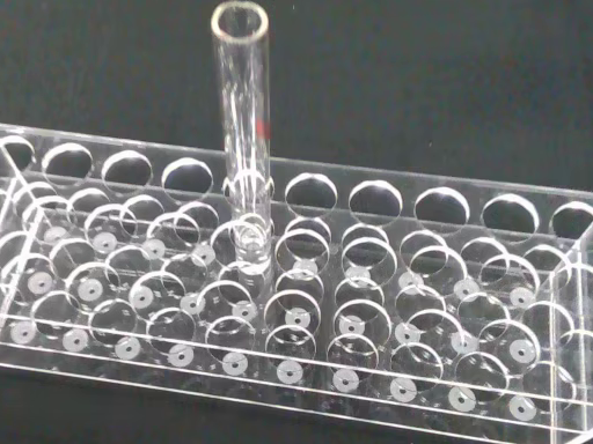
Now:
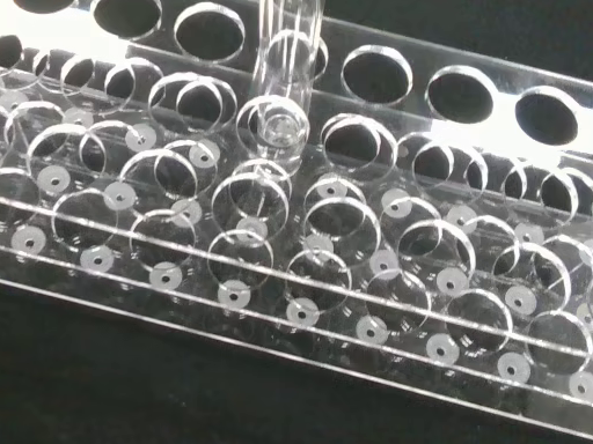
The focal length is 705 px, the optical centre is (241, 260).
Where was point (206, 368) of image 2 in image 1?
[219, 424]
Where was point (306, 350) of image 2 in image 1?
[296, 402]
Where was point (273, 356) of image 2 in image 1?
[272, 408]
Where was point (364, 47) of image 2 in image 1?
[301, 175]
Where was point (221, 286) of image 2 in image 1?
[225, 357]
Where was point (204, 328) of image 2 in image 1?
[214, 393]
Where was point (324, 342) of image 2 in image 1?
[309, 394]
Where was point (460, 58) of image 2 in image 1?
[371, 174]
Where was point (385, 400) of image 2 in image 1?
[362, 435]
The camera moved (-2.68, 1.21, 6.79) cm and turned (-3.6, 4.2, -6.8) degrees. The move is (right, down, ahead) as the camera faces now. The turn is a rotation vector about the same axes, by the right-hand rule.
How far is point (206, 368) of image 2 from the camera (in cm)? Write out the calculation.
Same point in image 1: (219, 424)
Lens distortion: small
Without the rotation = (219, 424) rotated by (3.6, -4.2, 6.8) degrees = (151, 372)
Disparity in x = 151 - 206 = -55 px
Pixels from centre = 151 - 241 = -90 px
Depth = (focal length · move right - pixels from centre · move ahead) / disparity = (705 · (-2.68) - (-90) · 6.79) / (-55) = (-1889.4 - (-611.1)) / (-55) = -1278.3 / (-55) = 23.2 cm
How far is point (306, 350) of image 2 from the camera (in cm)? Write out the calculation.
Same point in image 1: (296, 402)
Lens distortion: small
Without the rotation = (296, 402) rotated by (3.6, -4.2, 6.8) degrees = (230, 359)
Disparity in x = 230 - 306 = -76 px
Pixels from centre = 230 - 241 = -11 px
Depth = (focal length · move right - pixels from centre · move ahead) / disparity = (705 · (-2.68) - (-11) · 6.79) / (-76) = (-1889.4 - (-74.69)) / (-76) = -1814.71 / (-76) = 23.9 cm
